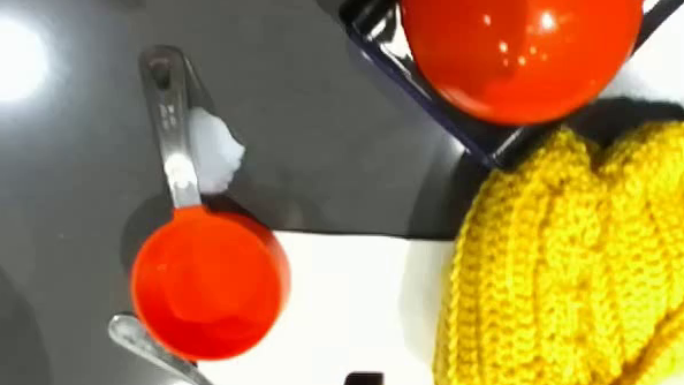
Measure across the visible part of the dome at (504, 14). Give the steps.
Physical span ≈ 8.6 cm
Opposite edges: (402, 14), (641, 14)
Span in pixels = 641 − 402 = 239 px
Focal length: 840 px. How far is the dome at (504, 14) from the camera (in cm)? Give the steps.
Distance from the camera = focal length × physical span ÷ span in pixels = 840 × 8.6 ÷ 239 = 30.2 cm
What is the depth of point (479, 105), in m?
0.32
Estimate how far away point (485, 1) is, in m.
0.29
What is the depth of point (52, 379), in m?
0.48
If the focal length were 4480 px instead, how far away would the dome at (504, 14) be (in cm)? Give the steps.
Distance from the camera = focal length × physical span ÷ span in pixels = 4480 × 8.6 ÷ 239 = 161.2 cm
